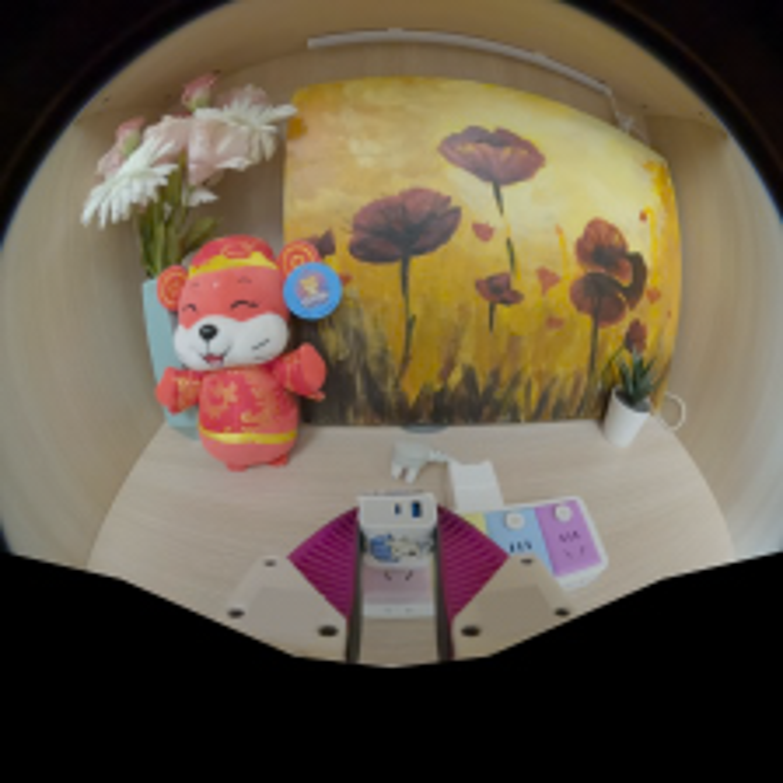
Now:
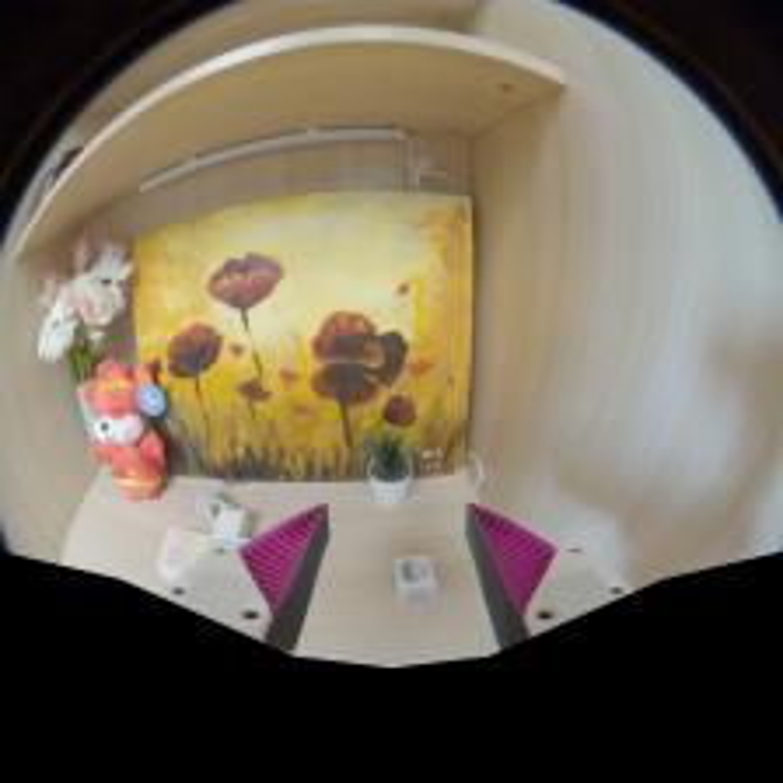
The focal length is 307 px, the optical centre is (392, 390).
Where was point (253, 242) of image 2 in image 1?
[503, 120]
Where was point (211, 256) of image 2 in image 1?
[443, 118]
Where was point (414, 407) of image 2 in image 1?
[645, 335]
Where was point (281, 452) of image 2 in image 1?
[515, 380]
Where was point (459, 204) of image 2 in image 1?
[661, 162]
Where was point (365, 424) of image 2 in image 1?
[609, 348]
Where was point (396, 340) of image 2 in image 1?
[640, 263]
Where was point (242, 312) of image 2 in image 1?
[495, 188]
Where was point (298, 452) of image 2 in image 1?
[537, 380]
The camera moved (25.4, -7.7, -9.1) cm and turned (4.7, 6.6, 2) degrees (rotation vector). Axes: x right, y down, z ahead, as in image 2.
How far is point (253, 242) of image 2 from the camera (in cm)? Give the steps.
Same point in image 1: (503, 120)
Lens distortion: too large to triangulate
Estimated depth ≈ 32.1 cm
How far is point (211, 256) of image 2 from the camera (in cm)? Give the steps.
Same point in image 1: (443, 118)
Lens distortion: too large to triangulate
Estimated depth ≈ 32.0 cm
